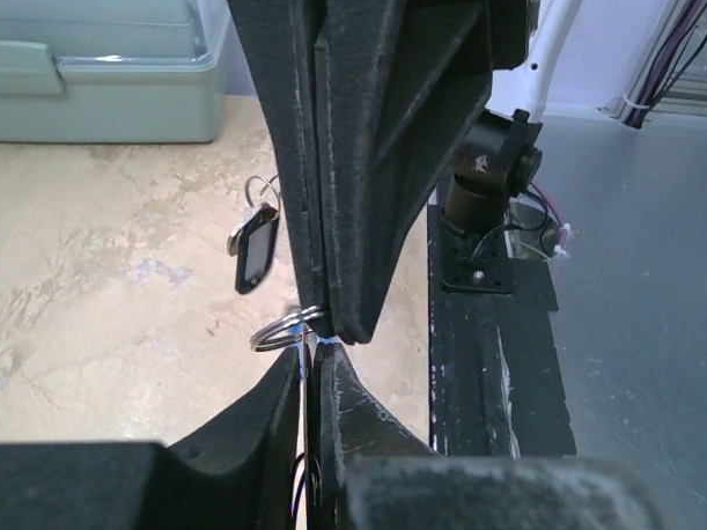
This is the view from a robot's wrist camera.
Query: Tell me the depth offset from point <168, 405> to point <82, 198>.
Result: By about 6.3 inches.
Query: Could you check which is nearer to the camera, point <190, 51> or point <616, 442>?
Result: Point <616, 442> is closer to the camera.
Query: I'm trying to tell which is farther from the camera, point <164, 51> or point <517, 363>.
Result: Point <164, 51> is further away.
